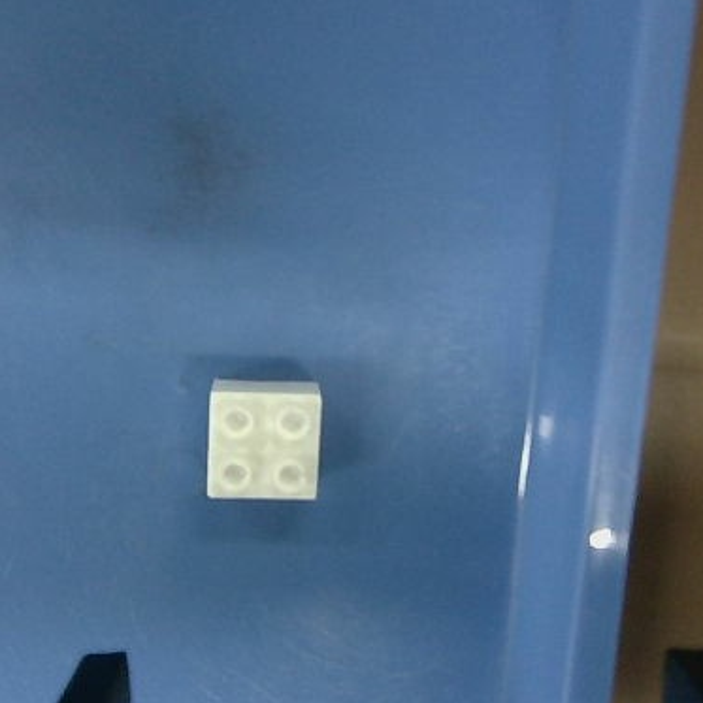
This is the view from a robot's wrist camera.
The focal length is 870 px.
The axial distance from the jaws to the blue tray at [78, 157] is 4.1 inches.
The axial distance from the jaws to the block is 3.8 inches.
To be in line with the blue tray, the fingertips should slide 3.4 inches to the left.
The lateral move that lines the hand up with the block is 1.3 inches to the left.
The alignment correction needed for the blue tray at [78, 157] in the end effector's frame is 3.4 inches to the left and 4.0 inches up.
